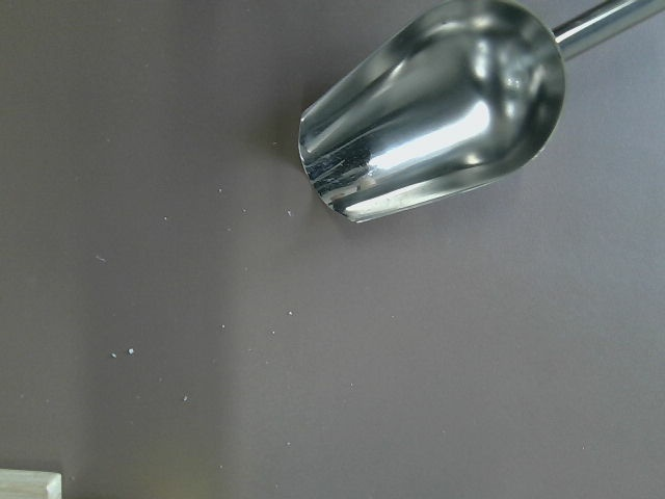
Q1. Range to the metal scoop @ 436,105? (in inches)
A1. Roughly 11 in.

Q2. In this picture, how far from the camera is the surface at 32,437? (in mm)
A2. That's 306 mm.

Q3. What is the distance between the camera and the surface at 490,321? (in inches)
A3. 12 in from the camera.

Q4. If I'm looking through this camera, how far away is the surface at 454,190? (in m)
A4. The depth is 0.28 m.

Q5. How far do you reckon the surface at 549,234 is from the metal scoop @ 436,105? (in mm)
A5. Somewhere around 113 mm.

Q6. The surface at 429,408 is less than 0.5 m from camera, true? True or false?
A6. true

